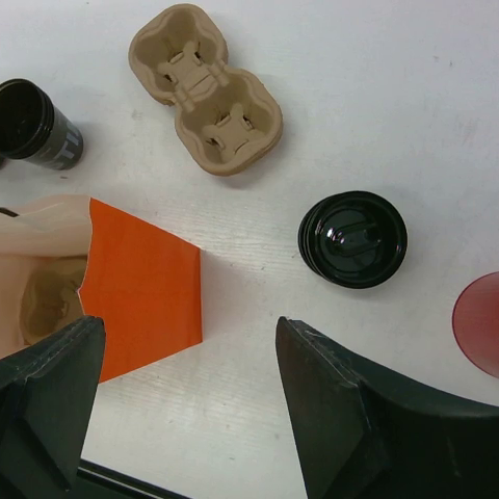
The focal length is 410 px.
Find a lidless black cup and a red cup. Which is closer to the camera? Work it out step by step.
Lidless black cup: at (22, 125), depth: about 47.5 cm
Red cup: at (489, 311), depth: about 33.3 cm
Compare the depths: 33.3 < 47.5
Closer: red cup
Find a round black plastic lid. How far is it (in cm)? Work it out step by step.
Location: (352, 234)
Edge pixels: (306, 214), (401, 262)
Apparent size = sqrt((401 - 306)^2 + (262 - 214)^2) = 106 px
Actual size: about 9.5 cm
Distance = focal length * actual size / apparent size = 410 * 9.5 / 106 = 36.7 cm
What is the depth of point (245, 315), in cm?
46.9
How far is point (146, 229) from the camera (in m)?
0.316
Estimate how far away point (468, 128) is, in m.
0.426
